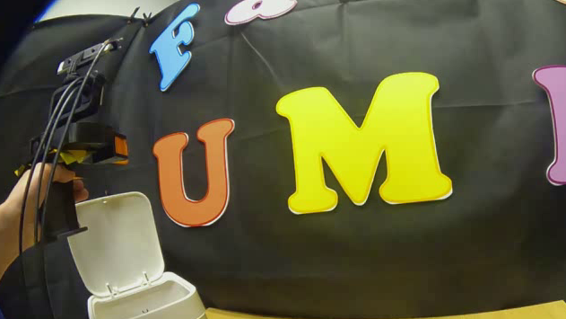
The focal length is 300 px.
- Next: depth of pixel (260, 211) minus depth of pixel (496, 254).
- about 24.0 cm
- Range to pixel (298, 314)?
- about 69.0 cm
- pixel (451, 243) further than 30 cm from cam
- yes
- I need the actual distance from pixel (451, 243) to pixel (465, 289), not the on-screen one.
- about 15.4 cm
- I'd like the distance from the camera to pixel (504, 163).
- about 45.2 cm
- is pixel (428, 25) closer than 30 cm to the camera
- no
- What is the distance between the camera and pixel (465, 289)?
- about 49.7 cm
